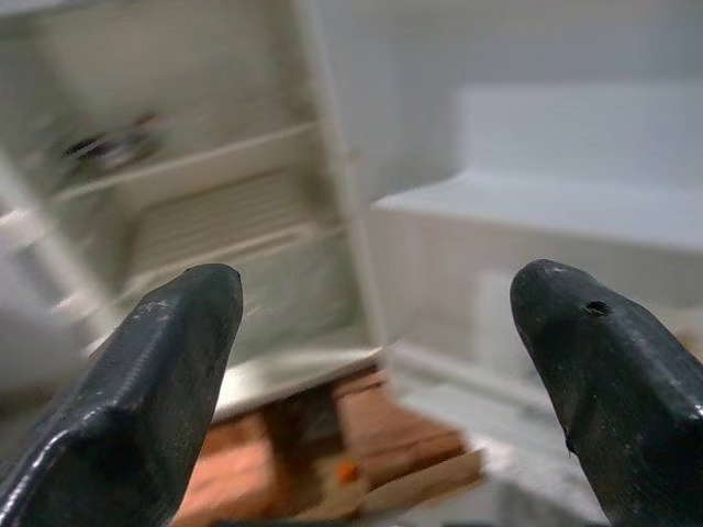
(1) The spot at column 594, row 307 or the spot at column 167, row 233, farther from camera?
Solution: In this photo, of the spot at column 594, row 307 and the spot at column 167, row 233, the more distant one is the spot at column 167, row 233.
(2) The spot at column 606, row 389 or the spot at column 182, row 226, farther from camera?
Solution: In this photo, of the spot at column 606, row 389 and the spot at column 182, row 226, the more distant one is the spot at column 182, row 226.
(3) The spot at column 293, row 509 or the spot at column 158, row 316, farther from camera?
Solution: In this photo, of the spot at column 293, row 509 and the spot at column 158, row 316, the more distant one is the spot at column 293, row 509.
(4) distance camera the spot at column 481, row 491
(Unit: inches)
Solution: The camera sees the spot at column 481, row 491 at a depth of 33.0 inches.
